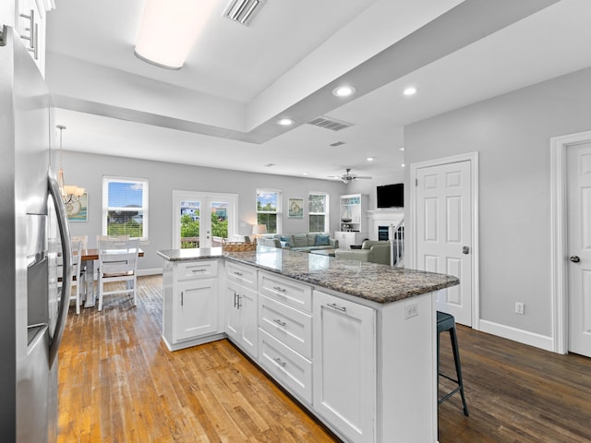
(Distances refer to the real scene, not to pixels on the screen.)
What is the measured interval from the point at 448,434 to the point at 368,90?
95.3 inches

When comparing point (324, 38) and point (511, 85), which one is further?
point (511, 85)

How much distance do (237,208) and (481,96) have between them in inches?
245

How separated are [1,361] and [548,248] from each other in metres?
3.86

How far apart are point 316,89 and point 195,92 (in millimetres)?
1441

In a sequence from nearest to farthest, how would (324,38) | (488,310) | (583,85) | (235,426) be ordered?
(235,426)
(324,38)
(583,85)
(488,310)

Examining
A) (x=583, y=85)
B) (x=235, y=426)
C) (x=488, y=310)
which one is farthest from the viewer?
(x=488, y=310)

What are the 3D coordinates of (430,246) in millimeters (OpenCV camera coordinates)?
(1762, 331, 3805)

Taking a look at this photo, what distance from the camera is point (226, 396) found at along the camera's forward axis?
6.92 ft

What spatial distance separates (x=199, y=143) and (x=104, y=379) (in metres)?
3.98

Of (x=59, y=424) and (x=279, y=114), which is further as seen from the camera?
(x=279, y=114)

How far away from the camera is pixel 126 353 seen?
9.16ft

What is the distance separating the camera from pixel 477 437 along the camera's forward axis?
5.62 ft

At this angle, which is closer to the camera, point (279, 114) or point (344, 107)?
point (279, 114)

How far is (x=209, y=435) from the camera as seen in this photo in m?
1.74

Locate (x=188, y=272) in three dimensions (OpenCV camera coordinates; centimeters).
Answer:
(-106, 51, 291)

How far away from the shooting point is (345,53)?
209 centimetres

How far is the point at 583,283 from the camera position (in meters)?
2.75

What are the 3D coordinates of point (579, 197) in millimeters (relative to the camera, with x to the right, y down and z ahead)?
(2686, -223, 2764)

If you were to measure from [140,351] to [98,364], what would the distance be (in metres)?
0.35

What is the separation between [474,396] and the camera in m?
2.11

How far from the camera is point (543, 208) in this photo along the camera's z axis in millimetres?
2922

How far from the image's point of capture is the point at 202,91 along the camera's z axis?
10.2ft
